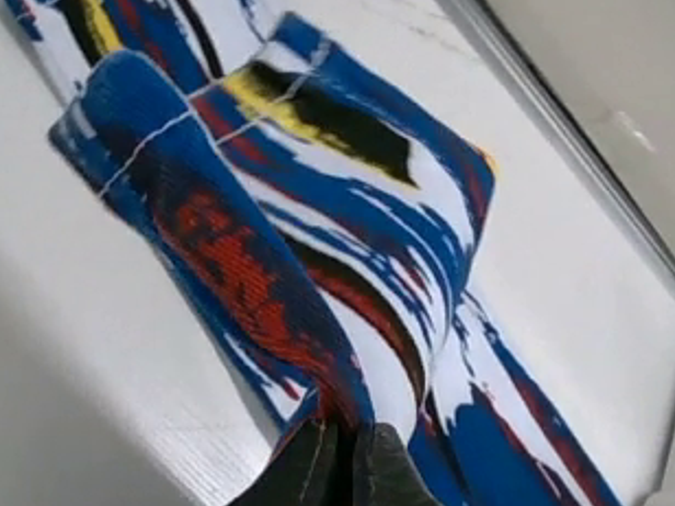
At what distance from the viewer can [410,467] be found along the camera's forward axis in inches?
4.49

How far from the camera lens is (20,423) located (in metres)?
0.351

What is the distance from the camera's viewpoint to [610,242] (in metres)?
0.616

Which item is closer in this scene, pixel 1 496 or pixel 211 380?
pixel 1 496

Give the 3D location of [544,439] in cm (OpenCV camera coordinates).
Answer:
(12.8, 11.5, 51.7)

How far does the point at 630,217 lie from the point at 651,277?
47mm

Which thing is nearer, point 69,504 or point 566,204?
point 69,504

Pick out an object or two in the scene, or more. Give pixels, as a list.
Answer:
- trousers (307, 233)

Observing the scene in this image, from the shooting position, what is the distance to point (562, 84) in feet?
2.040

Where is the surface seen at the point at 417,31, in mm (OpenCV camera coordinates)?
(52, -140, 563)

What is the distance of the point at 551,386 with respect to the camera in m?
0.537

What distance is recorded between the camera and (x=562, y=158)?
61.1cm

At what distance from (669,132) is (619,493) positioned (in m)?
0.254

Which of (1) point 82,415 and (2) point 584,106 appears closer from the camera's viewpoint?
(1) point 82,415

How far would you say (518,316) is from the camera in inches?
21.16

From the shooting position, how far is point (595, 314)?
0.583m

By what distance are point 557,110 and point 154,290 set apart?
35.0cm

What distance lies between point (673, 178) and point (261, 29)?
325 millimetres
